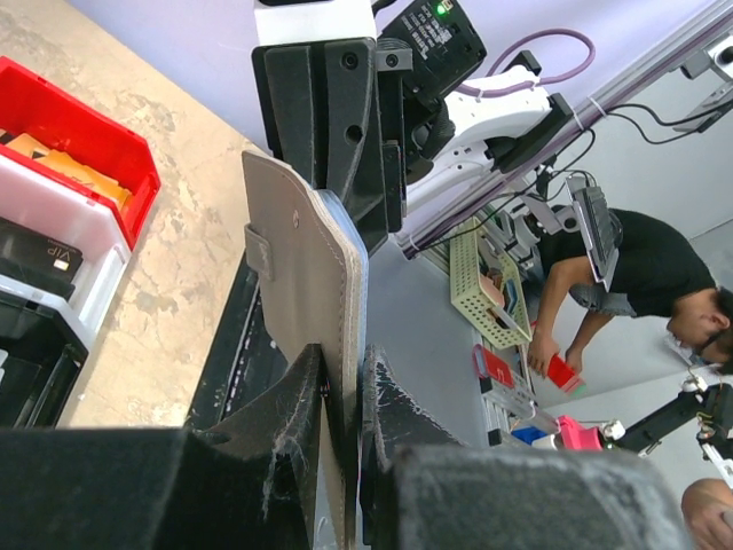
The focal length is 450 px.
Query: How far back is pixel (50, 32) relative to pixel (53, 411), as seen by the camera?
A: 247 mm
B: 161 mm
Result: A
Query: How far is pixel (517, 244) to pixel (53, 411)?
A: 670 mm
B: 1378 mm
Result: B
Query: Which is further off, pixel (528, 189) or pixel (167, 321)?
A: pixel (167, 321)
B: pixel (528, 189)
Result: B
